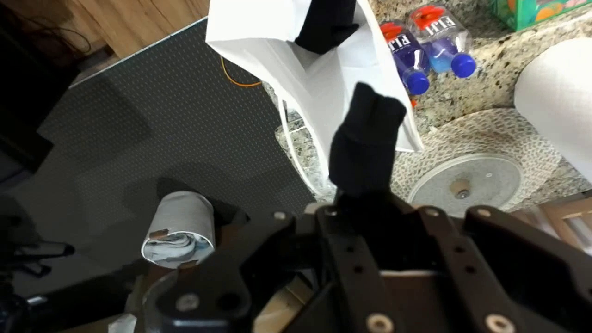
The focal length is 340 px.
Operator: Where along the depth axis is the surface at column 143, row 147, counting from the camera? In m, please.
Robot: 1.797m
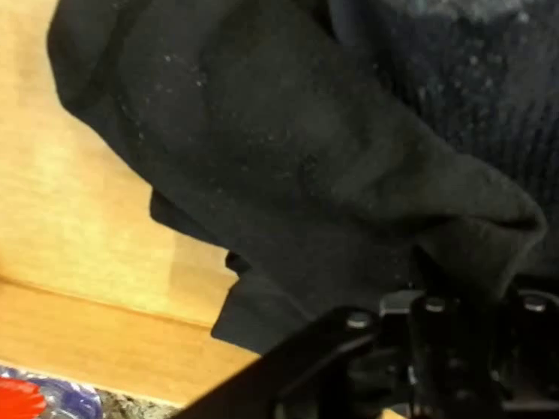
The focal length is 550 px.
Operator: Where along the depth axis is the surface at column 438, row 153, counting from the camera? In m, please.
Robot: 0.132m
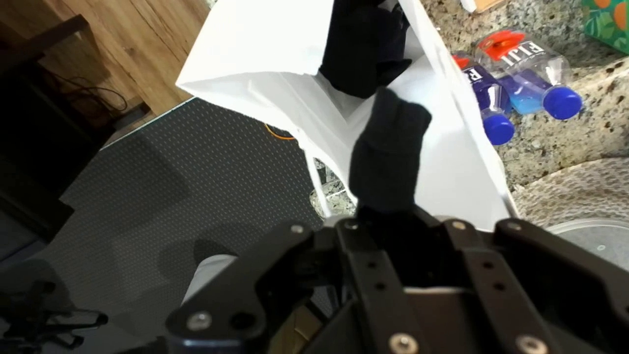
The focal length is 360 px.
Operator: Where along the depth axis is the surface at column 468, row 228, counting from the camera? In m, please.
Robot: 0.126m
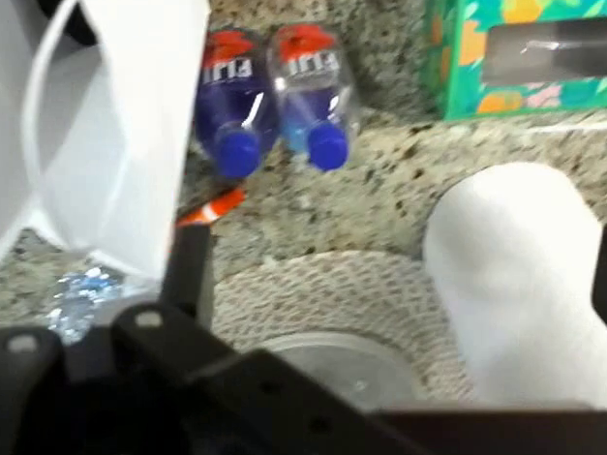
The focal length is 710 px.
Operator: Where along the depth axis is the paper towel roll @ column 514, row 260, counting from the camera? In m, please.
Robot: 0.541m
